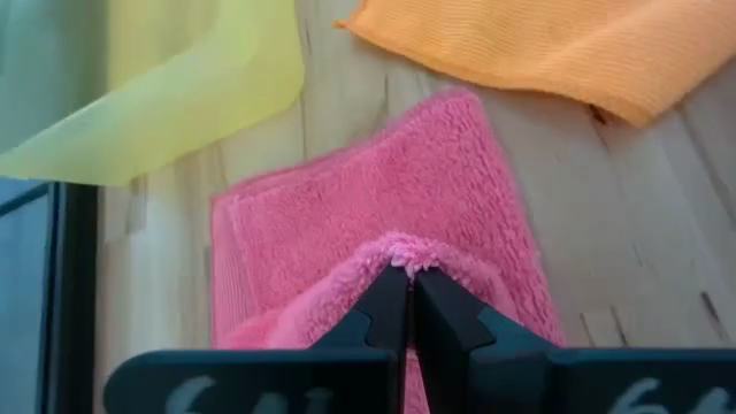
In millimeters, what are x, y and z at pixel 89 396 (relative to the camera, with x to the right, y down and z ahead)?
(-171, 112, 223)

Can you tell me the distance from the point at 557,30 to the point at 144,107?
0.184 meters

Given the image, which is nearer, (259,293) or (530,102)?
(530,102)

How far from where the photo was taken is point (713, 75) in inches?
5.05

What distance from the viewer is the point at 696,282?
0.119 meters

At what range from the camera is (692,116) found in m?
0.128

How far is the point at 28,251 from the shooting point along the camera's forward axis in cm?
25.4

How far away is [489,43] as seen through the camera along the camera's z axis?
159 millimetres

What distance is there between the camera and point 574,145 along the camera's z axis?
5.60 inches

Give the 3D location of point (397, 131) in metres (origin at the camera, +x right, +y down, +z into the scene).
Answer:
(0.012, -0.037, 0.173)

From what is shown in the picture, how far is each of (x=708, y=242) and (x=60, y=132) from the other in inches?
10.63

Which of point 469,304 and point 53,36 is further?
point 53,36

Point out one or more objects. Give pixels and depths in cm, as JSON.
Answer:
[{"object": "pink towel", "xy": [380, 219], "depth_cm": 16.7}, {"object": "orange towel", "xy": [552, 46], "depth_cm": 14.3}, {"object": "wooden bench", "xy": [644, 219], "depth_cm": 12.8}, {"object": "translucent yellow bin", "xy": [173, 93], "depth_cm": 17.2}]

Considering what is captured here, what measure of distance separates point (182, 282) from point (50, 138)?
9.6 centimetres

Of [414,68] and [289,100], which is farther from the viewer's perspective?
[289,100]

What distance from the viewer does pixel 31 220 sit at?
261 millimetres

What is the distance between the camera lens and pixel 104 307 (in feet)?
0.777

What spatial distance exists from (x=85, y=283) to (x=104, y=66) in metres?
0.170
